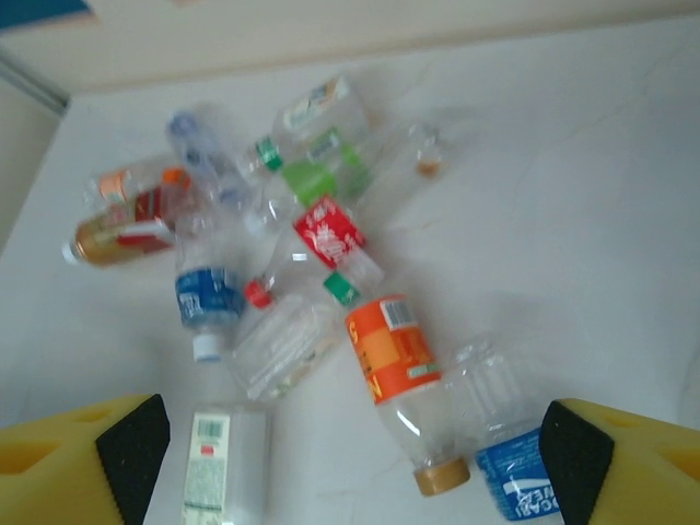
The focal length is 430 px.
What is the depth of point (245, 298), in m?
0.47
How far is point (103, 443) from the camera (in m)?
0.07
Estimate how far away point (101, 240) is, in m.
0.50
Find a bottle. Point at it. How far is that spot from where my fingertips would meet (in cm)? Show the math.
Where the fingertips would meet: pixel (353, 416), depth ≈ 9.4 cm
Bottle: pixel (397, 361), depth ≈ 33.3 cm
Forward = object depth - fingertip depth = 33.3 - 9.4 = 23.9 cm
Right of the fingertips ≈ 3.7 cm
Down from the fingertips ≈ 4.3 cm
Total distance = sqrt(forward^2 + right^2 + down^2) = sqrt(23.9^2 + 3.7^2 + 4.3^2) = 24.6 cm
